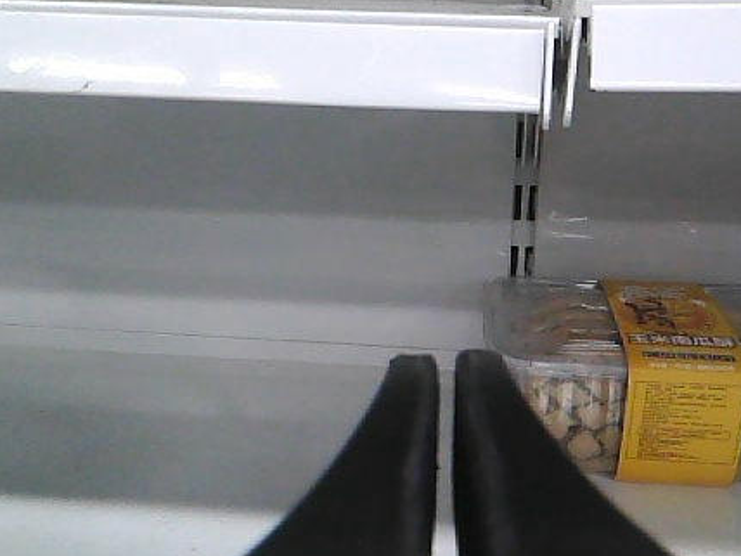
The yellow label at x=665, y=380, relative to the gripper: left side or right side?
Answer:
Right, that's it.
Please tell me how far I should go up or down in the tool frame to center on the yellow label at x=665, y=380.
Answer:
You'd move 21.1 cm down.
